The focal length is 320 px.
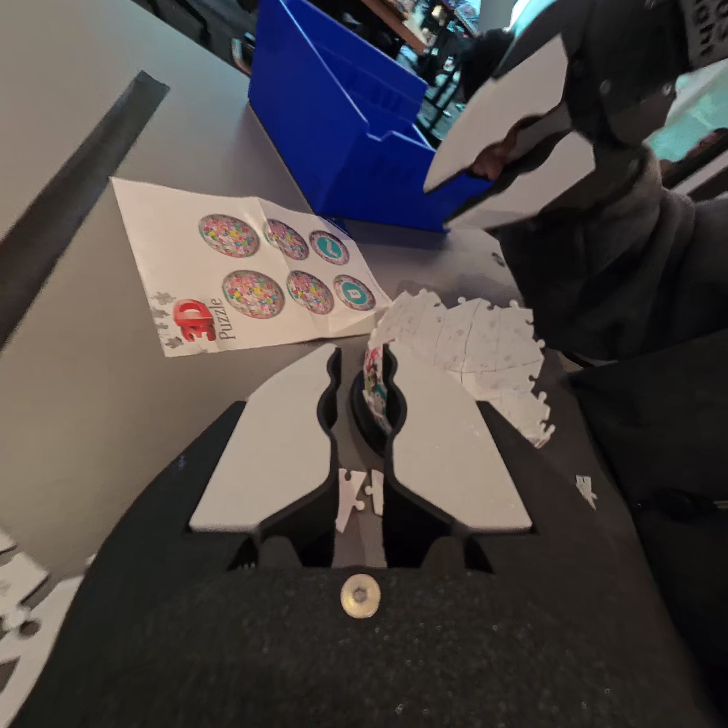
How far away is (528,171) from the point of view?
17.7 cm

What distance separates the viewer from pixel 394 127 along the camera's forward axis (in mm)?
526

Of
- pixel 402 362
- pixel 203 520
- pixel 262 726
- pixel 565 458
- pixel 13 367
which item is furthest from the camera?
pixel 565 458

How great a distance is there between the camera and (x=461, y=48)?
363.9 centimetres

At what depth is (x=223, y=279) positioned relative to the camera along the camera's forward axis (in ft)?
0.786

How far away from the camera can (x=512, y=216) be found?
18.3cm

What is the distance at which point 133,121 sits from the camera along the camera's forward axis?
271 millimetres

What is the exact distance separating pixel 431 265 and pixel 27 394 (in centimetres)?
40.2

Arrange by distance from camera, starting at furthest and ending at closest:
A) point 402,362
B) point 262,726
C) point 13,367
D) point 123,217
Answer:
point 123,217, point 13,367, point 402,362, point 262,726

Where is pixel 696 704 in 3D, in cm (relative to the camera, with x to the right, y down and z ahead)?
(29.7, 30.4, 28.0)

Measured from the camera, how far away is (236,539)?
6.0cm

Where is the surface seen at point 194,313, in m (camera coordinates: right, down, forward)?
(-0.110, -0.032, 0.213)

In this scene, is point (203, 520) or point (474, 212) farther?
point (474, 212)

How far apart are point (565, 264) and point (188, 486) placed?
1.315 feet

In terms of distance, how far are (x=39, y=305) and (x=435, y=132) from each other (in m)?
4.165

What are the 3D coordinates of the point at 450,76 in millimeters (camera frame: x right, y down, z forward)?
(993, -3277, 3757)

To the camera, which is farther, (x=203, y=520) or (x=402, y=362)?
(x=402, y=362)

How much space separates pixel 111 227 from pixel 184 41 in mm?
328

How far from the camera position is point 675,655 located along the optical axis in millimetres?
300

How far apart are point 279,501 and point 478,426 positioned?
5.3cm

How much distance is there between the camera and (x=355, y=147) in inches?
11.23

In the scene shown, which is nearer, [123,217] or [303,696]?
[303,696]
